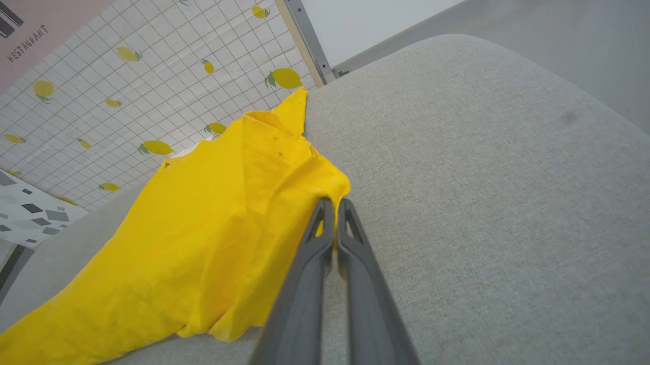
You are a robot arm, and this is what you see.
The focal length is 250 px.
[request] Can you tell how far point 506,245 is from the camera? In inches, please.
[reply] 7.5 in.
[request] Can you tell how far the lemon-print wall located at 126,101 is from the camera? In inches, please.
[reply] 33.0 in.
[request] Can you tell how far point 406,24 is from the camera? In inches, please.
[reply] 38.8 in.
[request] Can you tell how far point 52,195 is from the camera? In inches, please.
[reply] 41.7 in.
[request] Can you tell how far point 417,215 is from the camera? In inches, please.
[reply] 8.9 in.
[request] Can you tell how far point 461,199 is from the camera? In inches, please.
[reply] 8.7 in.
